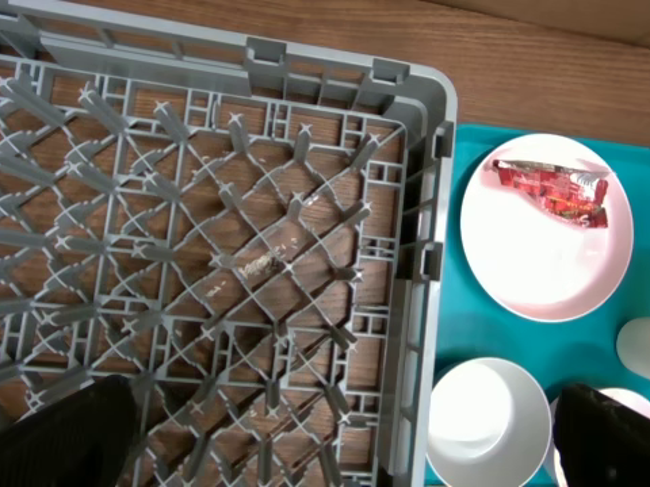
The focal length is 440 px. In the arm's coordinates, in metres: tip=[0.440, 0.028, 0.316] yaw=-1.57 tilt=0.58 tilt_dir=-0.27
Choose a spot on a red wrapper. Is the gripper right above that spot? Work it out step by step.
Red wrapper: at (566, 190)
Where the gripper would land: (286, 314)
Offset right in the image ≈ 0.271 m
Offset up in the image ≈ 0.124 m
Image right, in the arm's axes = (cos(yaw), sin(yaw)) = (cos(-1.57), sin(-1.57)) = (0.001, -1.000)
Image up, in the arm's axes = (-sin(yaw), cos(yaw)) = (1.000, 0.001)
Move = offset right * image right + offset up * image up = 0.271 * (0.001, -1.000) + 0.124 * (1.000, 0.001) = (0.124, -0.271) m
Goal = tip + move = (0.440, 0.028) + (0.124, -0.271) = (0.564, -0.243) m
Length of the move = sqrt(0.124^2 + (-0.271)^2) = 0.298 m
Lined up (within 0.02 m)? 0.298 >= 0.02, so no
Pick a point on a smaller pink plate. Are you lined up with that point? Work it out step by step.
Smaller pink plate: at (549, 264)
Where the gripper would land: (286, 314)
Offset right in the image ≈ 0.265 m
Offset up in the image ≈ 0.051 m
Image right, in the arm's axes = (cos(yaw), sin(yaw)) = (cos(-1.57), sin(-1.57)) = (0.001, -1.000)
Image up, in the arm's axes = (-sin(yaw), cos(yaw)) = (1.000, 0.001)
Move = offset right * image right + offset up * image up = 0.265 * (0.001, -1.000) + 0.051 * (1.000, 0.001) = (0.051, -0.265) m
Goal = tip + move = (0.440, 0.028) + (0.051, -0.265) = (0.491, -0.237) m
Length of the move = sqrt(0.051^2 + (-0.265)^2) = 0.270 m
Lined up (within 0.02 m)? 0.270 >= 0.02, so no
